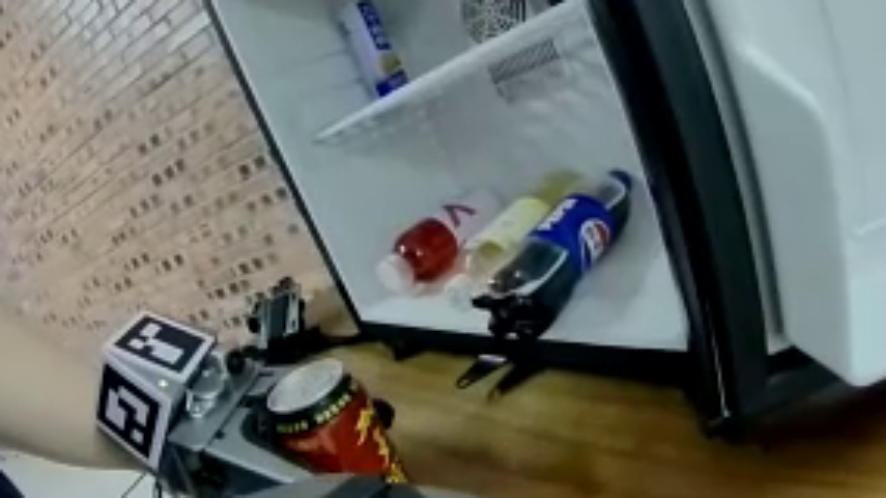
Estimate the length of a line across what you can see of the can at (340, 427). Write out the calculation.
True span ≈ 5.8 cm
Opposite edges: (290, 453), (373, 412)
Span in the image = √((373 − 290)² + (453 − 412)²) = 93 px
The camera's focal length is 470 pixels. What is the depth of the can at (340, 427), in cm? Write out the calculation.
Depth = focal length × true span / span in the image = 470 × 5.8 / 93 = 29.3 cm
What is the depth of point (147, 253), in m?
1.803
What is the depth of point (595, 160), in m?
0.481
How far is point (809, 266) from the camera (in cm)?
16.7
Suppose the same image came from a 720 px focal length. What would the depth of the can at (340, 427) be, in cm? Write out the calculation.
Depth = focal length × true span / span in the image = 720 × 5.8 / 93 = 44.9 cm
